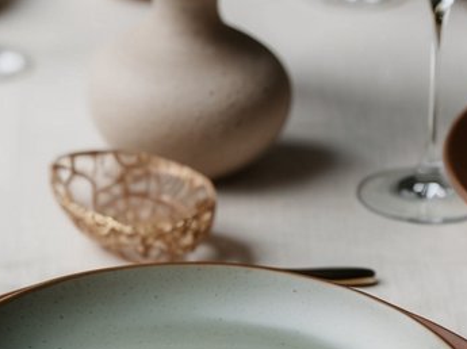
distance camera the beige pottery vase at (x=188, y=87)
Round it.

Roughly 1.6m.

